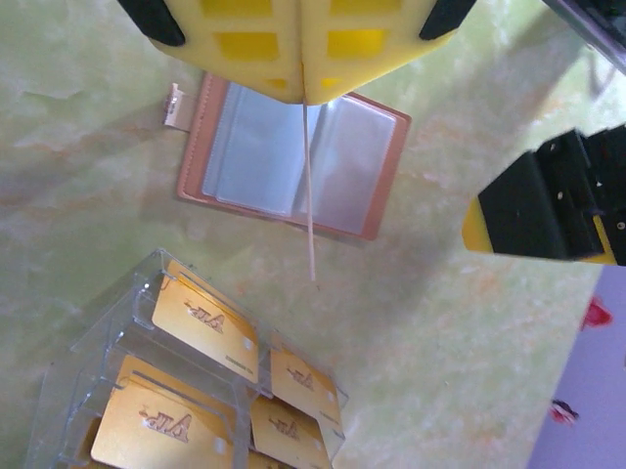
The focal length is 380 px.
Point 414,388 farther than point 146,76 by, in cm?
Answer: 19.2
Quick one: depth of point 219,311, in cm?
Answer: 26.2
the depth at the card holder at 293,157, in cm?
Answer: 26.7
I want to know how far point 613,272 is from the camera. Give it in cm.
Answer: 60.8
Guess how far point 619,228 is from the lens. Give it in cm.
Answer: 18.1
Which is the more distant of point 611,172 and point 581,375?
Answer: point 581,375
